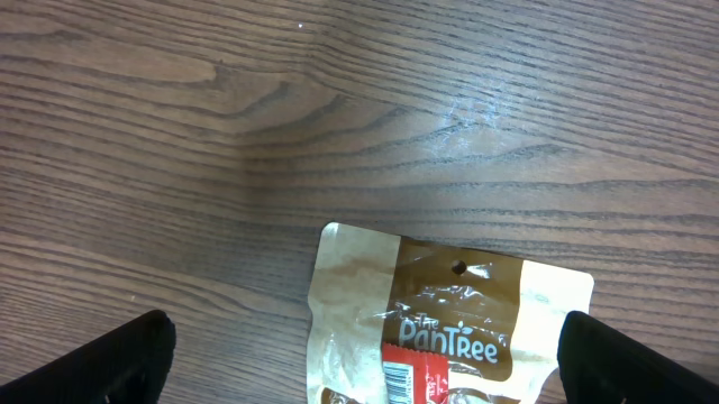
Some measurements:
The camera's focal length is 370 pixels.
the tan snack bag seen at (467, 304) left-right relation to gripper: Right.
the tan snack bag approach-axis distance ahead of gripper: 0.080 m.
